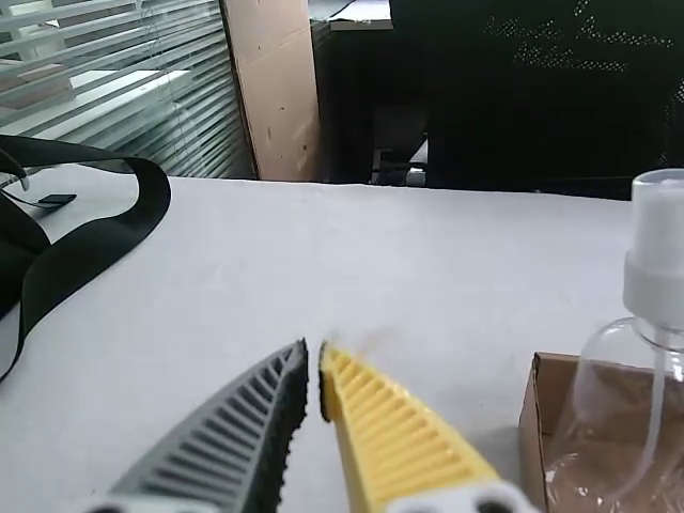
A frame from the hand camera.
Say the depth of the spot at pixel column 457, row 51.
44.1 centimeters
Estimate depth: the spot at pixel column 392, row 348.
25.0 centimeters
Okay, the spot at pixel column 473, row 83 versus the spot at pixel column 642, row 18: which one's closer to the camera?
the spot at pixel column 642, row 18
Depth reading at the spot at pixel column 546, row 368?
19.4 centimeters
